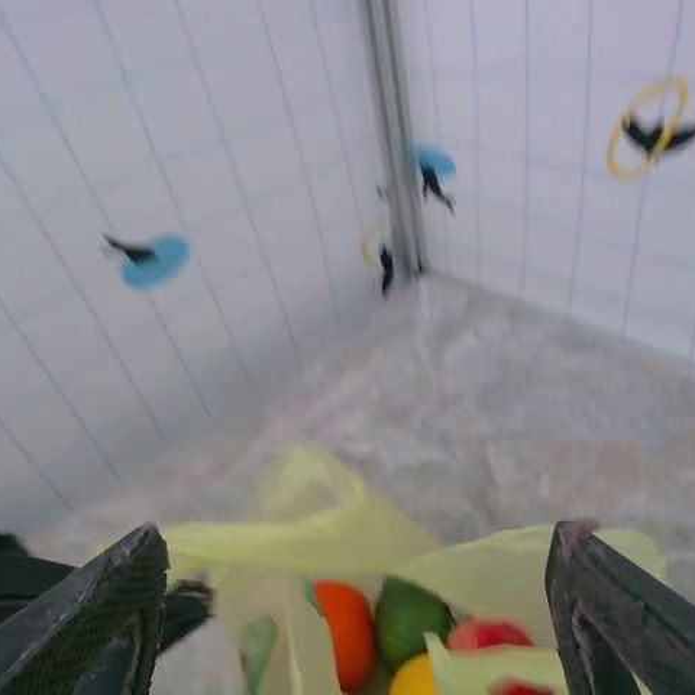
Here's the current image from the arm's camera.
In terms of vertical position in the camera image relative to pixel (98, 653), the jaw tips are further up.
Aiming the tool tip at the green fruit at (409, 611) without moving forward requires 4.0 cm to the right and 26.9 cm down.
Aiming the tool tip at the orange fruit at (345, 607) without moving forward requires 0.5 cm to the left and 28.3 cm down.
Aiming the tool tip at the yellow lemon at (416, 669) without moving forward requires 4.0 cm to the right and 26.4 cm down.
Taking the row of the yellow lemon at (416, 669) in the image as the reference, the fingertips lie above it.
